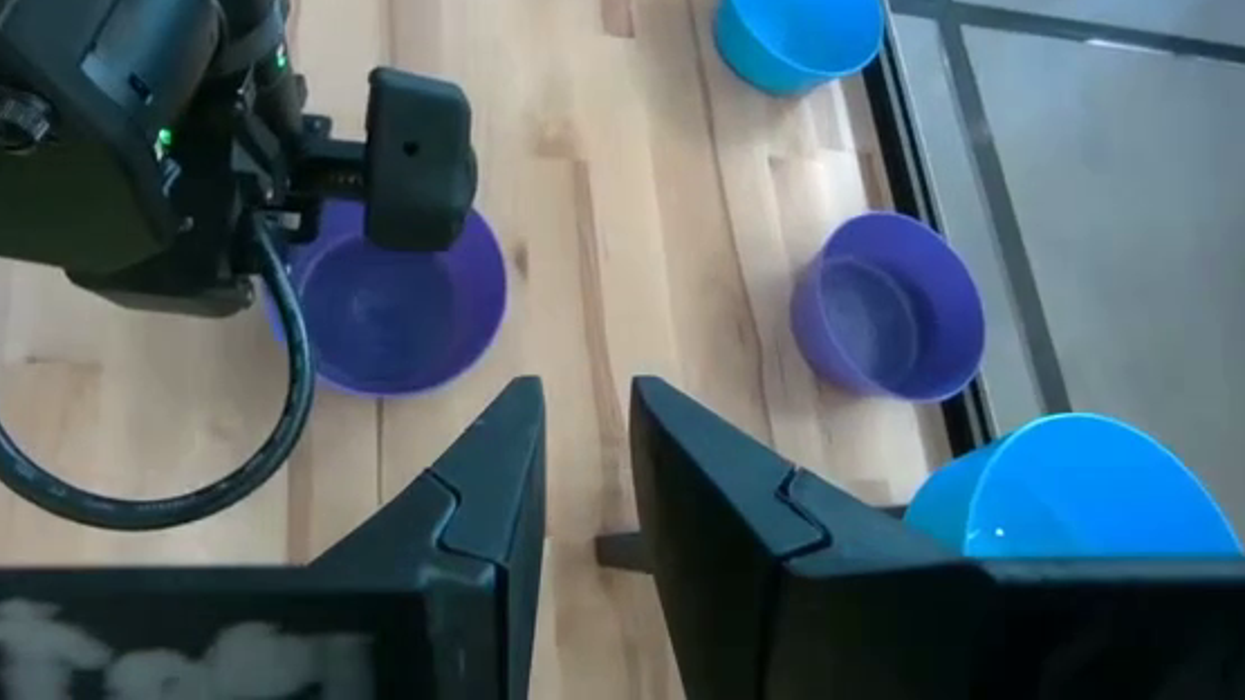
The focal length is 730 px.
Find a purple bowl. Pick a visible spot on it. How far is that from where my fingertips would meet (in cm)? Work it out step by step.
Where the fingertips would meet: at (603, 417), depth ≈ 10.9 cm
Purple bowl: at (889, 328), depth ≈ 47.8 cm
Forward = object depth − fingertip depth = 47.8 − 10.9 = 36.9 cm
Right of the fingertips ≈ 22.4 cm
Down from the fingertips ≈ 0.5 cm
Straight-line distance = √(forward² + right² + down²) = √(36.9² + 22.4² + 0.5²) = 43.2 cm
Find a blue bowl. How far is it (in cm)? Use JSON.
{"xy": [799, 5], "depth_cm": 53.1}
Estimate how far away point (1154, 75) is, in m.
2.038
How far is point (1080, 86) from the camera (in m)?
1.947
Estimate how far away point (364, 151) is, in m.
0.275
